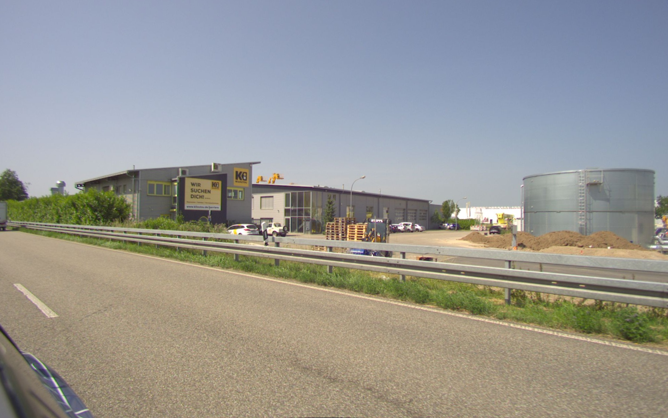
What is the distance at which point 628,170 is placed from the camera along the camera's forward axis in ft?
98.0

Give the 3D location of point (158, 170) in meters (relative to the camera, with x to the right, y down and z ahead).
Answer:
(-16.19, -3.46, 32.96)

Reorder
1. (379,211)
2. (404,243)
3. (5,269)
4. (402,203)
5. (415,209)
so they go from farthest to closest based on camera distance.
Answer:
(415,209)
(402,203)
(379,211)
(5,269)
(404,243)

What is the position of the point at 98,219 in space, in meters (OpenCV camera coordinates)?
(-15.59, 0.77, 23.54)

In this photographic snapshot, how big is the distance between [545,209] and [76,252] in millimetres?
36613

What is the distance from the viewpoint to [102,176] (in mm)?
35534

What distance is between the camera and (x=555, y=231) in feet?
88.3

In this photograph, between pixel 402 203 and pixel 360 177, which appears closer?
pixel 360 177

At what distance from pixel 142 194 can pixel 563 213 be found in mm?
38675

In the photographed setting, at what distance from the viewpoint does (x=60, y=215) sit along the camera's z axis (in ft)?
98.6

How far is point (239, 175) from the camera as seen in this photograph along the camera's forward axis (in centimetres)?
3963

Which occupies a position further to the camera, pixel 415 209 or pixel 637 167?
pixel 415 209

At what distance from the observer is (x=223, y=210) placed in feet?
121

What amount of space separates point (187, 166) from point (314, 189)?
1876 cm

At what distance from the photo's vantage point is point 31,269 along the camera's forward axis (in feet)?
32.6

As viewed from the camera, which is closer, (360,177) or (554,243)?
(554,243)

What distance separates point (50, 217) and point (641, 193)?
53.1m

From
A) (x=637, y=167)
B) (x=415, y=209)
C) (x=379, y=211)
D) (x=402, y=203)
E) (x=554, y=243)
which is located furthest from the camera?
(x=415, y=209)

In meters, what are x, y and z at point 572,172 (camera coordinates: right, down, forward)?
(22.05, -3.12, 31.42)

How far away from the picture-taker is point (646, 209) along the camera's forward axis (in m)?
30.0

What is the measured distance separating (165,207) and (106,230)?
14.7m

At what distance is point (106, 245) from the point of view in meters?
17.0

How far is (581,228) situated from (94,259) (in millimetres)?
35721
